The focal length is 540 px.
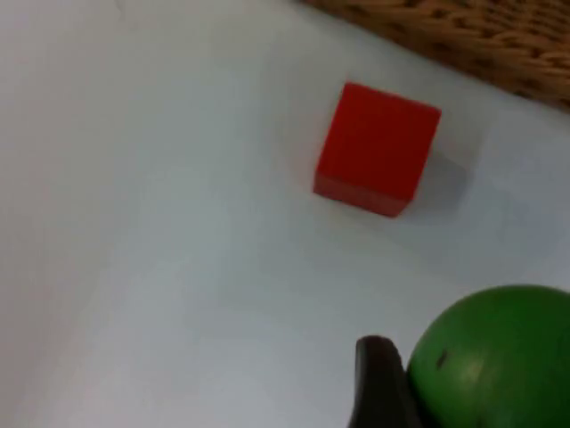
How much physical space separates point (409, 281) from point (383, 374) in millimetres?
210

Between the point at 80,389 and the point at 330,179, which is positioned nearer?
the point at 330,179

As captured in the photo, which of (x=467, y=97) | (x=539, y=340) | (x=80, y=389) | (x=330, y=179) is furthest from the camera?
(x=467, y=97)

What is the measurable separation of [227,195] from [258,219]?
0.023 m

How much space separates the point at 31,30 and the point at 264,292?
20.7 cm

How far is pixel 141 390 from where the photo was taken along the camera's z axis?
0.292 m

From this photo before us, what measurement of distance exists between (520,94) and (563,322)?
255 mm

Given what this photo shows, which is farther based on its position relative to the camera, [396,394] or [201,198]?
[201,198]

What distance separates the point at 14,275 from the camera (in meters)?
0.301

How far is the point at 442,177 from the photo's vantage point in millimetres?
310

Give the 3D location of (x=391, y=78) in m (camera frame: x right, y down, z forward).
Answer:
(0.063, -0.088, 0.318)

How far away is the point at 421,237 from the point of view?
304mm

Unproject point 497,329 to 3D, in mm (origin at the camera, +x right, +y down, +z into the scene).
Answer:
(36, 17, 92)

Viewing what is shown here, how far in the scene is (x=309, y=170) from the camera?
0.310 m

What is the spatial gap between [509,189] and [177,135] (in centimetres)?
19.1

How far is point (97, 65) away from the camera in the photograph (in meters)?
0.320

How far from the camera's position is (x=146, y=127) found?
1.032 feet

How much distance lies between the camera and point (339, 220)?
1.004 feet

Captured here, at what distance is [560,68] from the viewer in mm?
250

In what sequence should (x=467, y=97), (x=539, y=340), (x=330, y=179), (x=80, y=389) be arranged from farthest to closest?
1. (x=467, y=97)
2. (x=80, y=389)
3. (x=330, y=179)
4. (x=539, y=340)

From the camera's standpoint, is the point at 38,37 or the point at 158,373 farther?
the point at 38,37

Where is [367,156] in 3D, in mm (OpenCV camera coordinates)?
(40, -35, 260)

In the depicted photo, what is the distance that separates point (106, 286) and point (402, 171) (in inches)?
6.70
